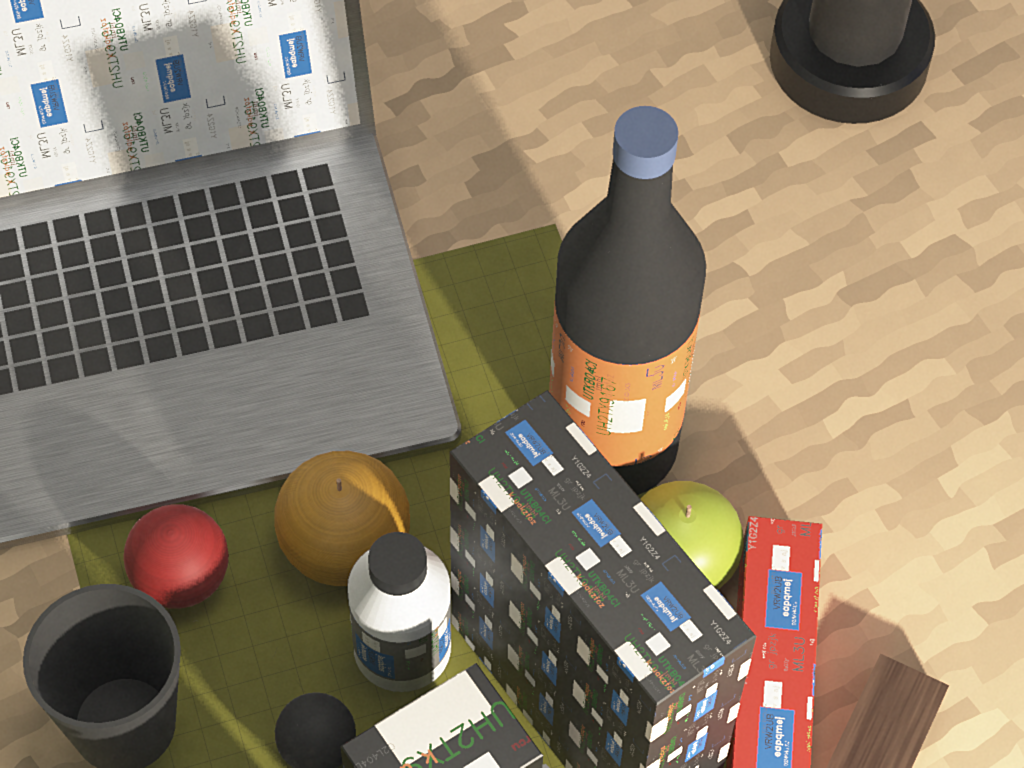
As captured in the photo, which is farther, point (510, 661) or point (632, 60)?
point (632, 60)

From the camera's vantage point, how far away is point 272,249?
4.748 feet

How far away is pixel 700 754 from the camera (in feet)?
4.004

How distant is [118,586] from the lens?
4.097 ft

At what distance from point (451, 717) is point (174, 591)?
185mm

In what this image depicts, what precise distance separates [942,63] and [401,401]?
1.384 feet

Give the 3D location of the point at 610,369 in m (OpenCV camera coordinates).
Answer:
(0.051, -0.007, 1.259)

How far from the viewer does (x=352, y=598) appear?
126.2 cm

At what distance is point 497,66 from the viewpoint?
153.4 centimetres

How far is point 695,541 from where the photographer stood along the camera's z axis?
51.40 inches

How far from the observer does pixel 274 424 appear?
1.389 metres

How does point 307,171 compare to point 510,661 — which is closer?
point 510,661

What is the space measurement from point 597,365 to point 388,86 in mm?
341

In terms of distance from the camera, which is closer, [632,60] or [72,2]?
[72,2]

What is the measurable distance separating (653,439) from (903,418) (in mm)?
170

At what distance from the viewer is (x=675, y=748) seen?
1.182 metres

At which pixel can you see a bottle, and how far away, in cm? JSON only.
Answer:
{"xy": [400, 613], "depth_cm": 125.0}

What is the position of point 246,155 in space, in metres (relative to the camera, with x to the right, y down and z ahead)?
(-0.161, -0.138, 1.479)
